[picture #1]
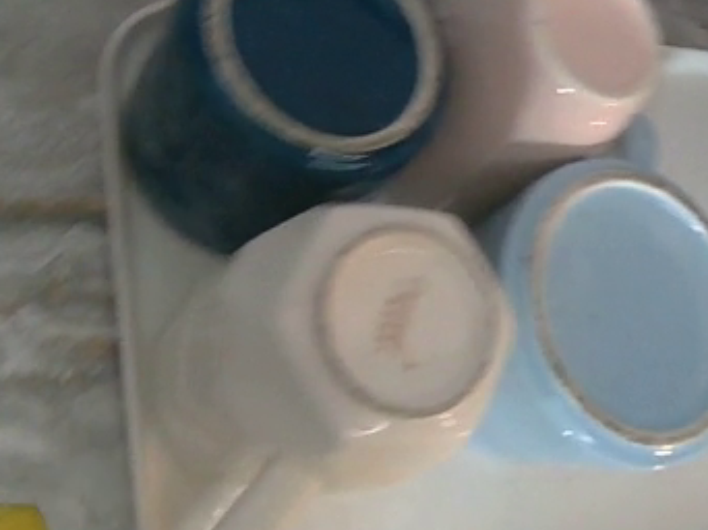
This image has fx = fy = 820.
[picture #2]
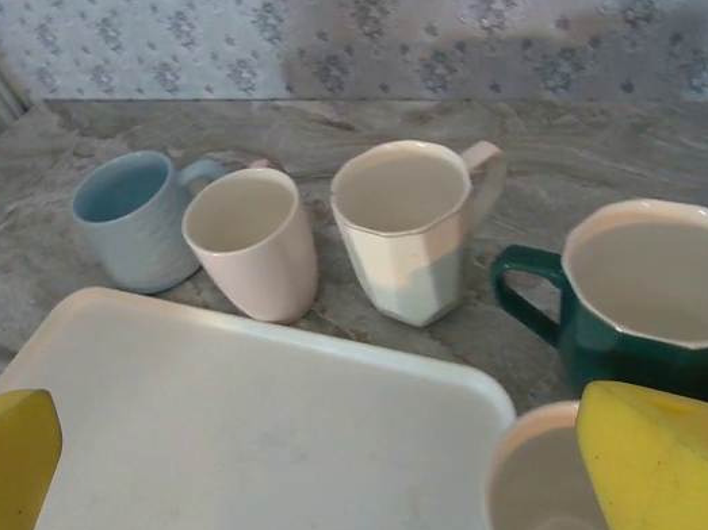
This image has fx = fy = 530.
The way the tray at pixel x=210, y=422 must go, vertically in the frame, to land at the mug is up.
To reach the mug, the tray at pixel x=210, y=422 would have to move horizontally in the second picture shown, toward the right.
